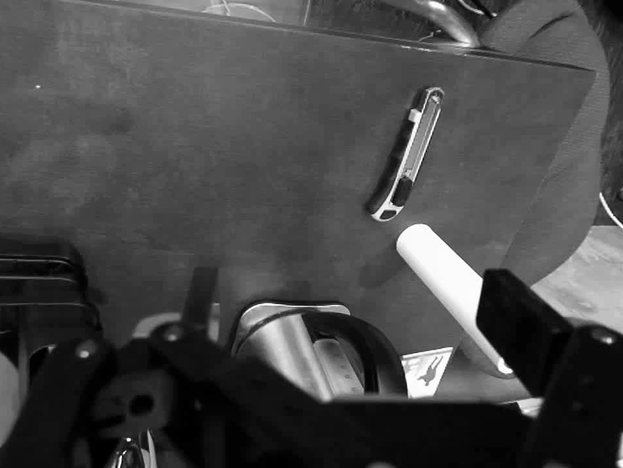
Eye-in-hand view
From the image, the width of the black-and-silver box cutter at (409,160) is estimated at 37 mm.
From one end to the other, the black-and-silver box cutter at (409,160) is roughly 162 mm.
